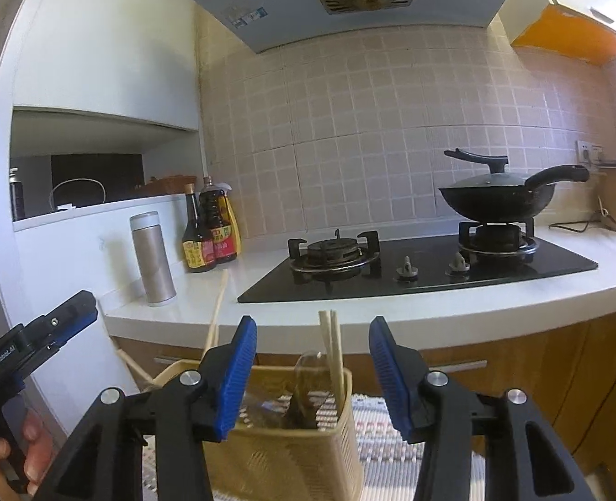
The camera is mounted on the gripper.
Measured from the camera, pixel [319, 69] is 83.7 centimetres away.
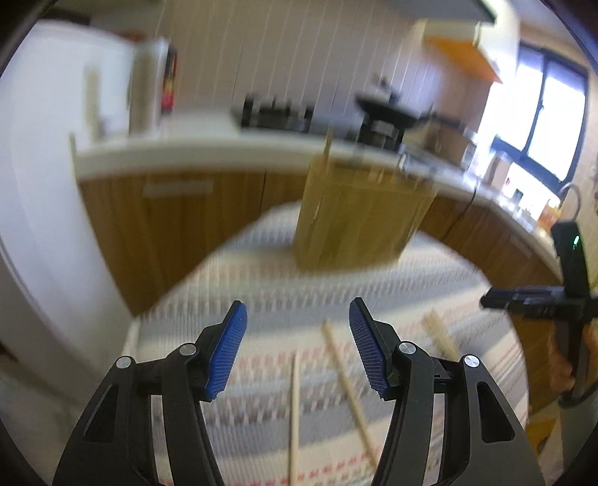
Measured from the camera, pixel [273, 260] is 32.2 centimetres away.
